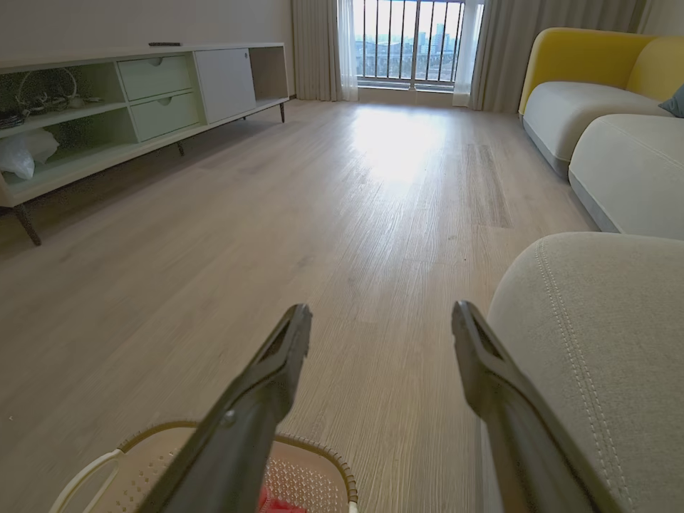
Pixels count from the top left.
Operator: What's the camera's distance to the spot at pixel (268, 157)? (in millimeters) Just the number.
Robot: 1888
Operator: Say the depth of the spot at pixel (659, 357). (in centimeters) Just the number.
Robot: 25.3
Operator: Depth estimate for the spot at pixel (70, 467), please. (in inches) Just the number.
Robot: 22.2
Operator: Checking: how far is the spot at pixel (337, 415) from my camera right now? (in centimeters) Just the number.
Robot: 61.8
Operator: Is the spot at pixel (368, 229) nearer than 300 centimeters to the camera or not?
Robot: Yes
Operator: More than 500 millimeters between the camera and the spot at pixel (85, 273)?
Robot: Yes
